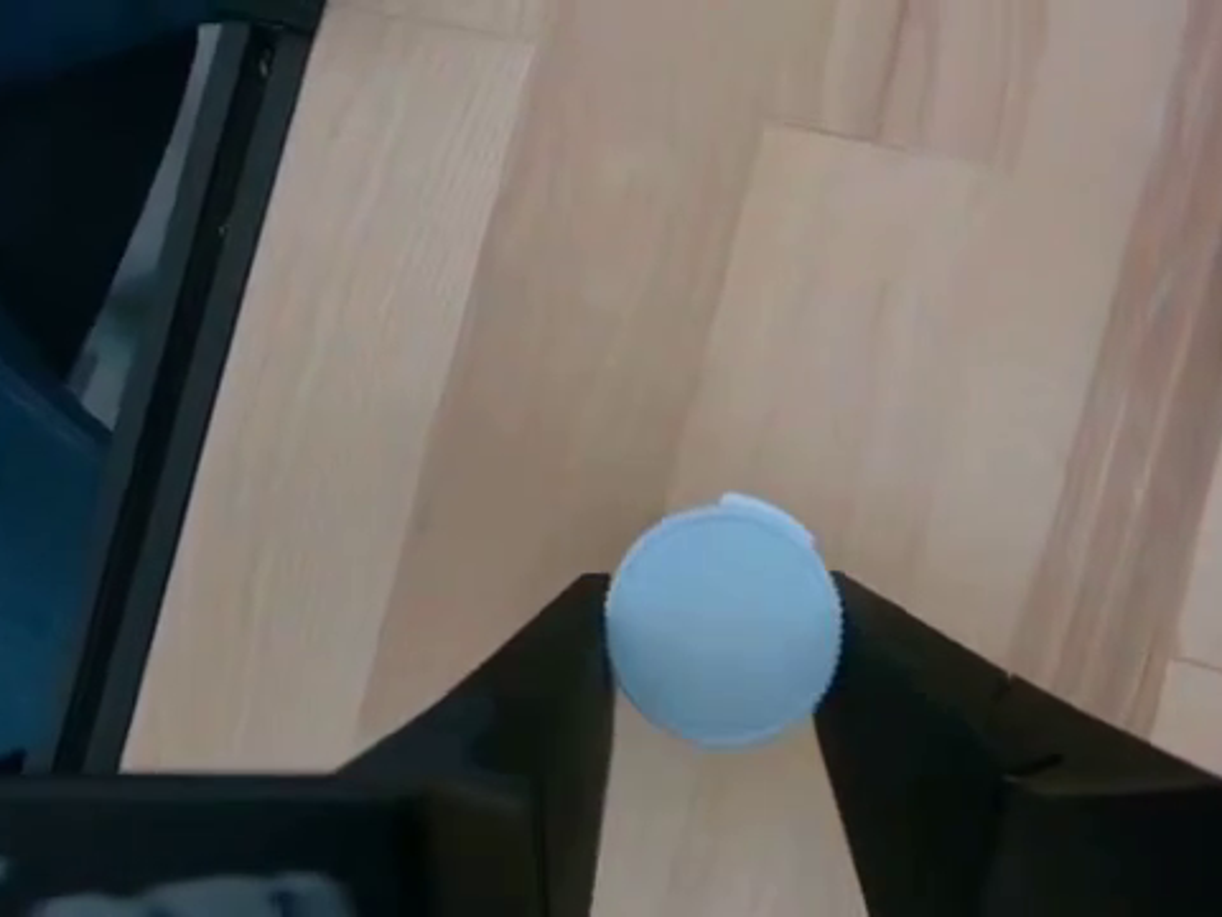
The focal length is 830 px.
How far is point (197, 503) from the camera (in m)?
0.163
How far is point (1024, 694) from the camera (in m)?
0.071
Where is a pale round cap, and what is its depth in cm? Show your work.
Pixel: (726, 625)
Edges: (682, 513), (764, 740)
Span in the image = sqrt((764 - 682)^2 + (740 - 513)^2) = 241 px
Real span ≈ 2.6 cm
Distance = focal length * real span / span in the image = 830 * 2.6 / 241 = 9.0 cm
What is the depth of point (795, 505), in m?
0.153
